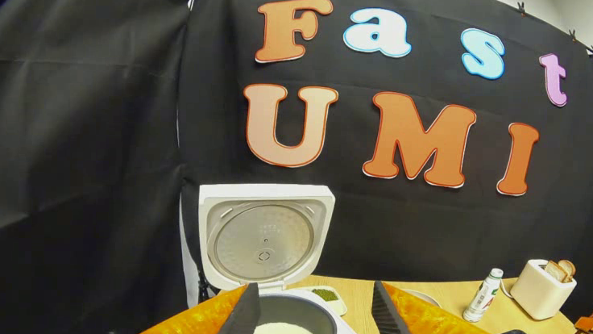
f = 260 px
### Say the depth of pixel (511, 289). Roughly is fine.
58 centimetres

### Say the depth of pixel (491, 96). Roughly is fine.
67 centimetres

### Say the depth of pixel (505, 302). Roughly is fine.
51 centimetres

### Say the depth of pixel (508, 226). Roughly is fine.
71 centimetres

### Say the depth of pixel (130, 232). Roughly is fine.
69 centimetres

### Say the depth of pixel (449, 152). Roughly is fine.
73 centimetres

